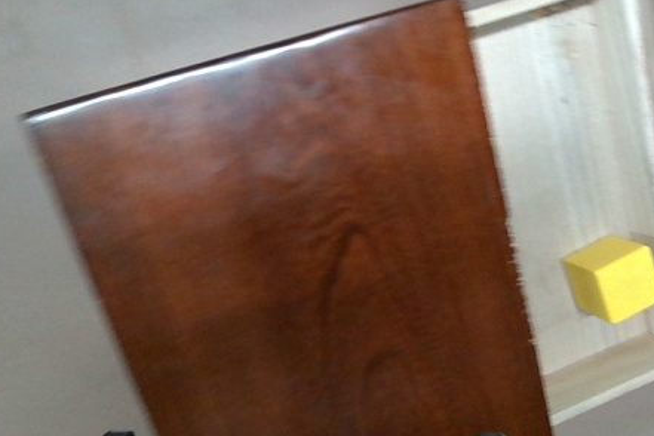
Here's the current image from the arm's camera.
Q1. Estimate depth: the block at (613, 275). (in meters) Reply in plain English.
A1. I'd estimate 0.449 m.

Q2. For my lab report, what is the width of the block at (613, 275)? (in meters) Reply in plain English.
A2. Looks like 0.071 m.

